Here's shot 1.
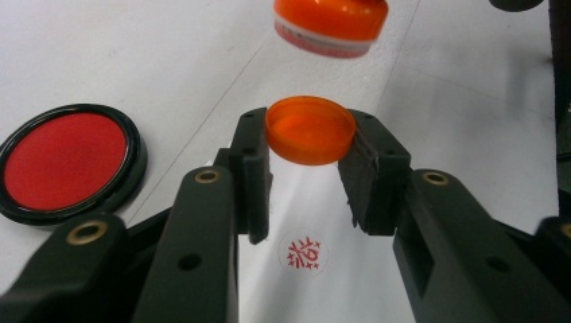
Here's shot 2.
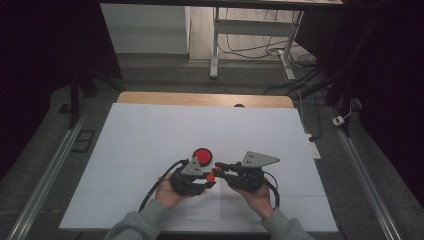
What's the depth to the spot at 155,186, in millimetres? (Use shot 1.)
approx. 153 mm

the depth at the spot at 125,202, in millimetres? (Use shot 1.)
approx. 148 mm

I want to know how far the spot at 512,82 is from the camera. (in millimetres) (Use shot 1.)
approx. 208 mm

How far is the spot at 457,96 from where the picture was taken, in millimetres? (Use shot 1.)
approx. 198 mm

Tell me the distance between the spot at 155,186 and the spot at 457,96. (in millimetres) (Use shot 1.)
approx. 200 mm

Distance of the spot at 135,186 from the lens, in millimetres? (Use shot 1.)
approx. 149 mm

